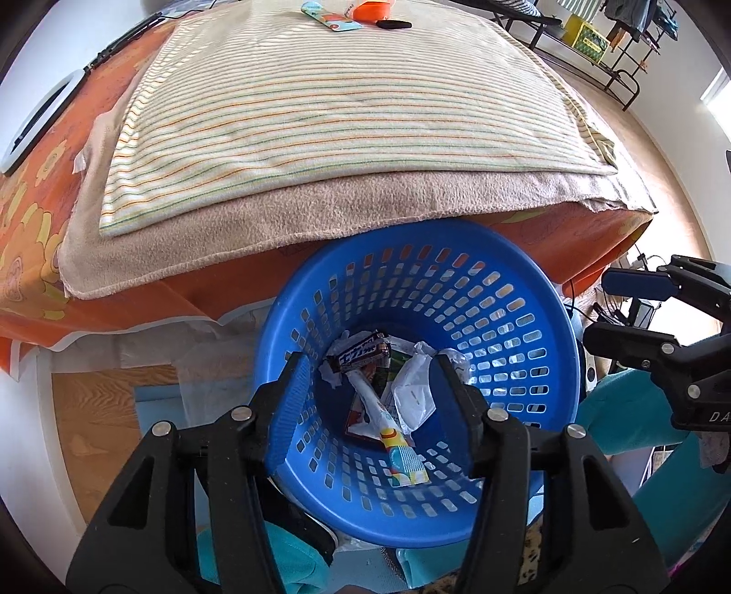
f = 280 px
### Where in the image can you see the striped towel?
[338, 105]

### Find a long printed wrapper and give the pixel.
[392, 441]

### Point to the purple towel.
Purple towel not visible

